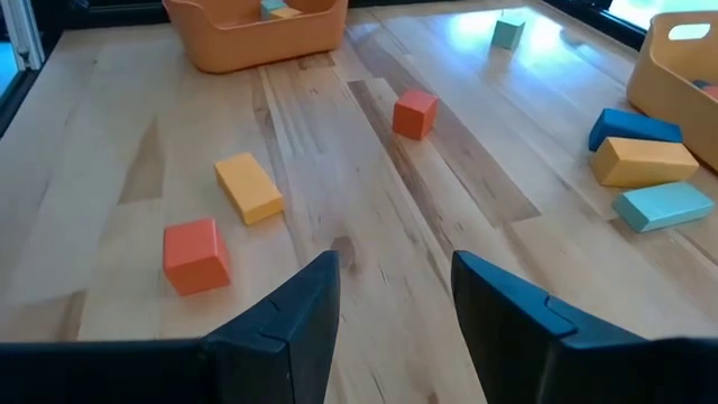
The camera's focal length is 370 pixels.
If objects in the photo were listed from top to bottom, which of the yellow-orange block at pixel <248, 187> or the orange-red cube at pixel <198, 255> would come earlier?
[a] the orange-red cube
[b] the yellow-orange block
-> b
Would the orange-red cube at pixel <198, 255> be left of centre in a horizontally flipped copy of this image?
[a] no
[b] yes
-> a
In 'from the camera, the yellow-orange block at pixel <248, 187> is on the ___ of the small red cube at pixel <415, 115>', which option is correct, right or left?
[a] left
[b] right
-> a
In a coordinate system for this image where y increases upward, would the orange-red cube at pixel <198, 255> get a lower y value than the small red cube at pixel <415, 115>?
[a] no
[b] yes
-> b
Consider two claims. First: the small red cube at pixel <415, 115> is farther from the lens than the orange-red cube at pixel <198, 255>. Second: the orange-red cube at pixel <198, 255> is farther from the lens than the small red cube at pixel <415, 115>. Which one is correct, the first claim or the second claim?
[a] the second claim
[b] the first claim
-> b
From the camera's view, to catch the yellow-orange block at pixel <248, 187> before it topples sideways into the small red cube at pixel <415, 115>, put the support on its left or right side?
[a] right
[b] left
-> a
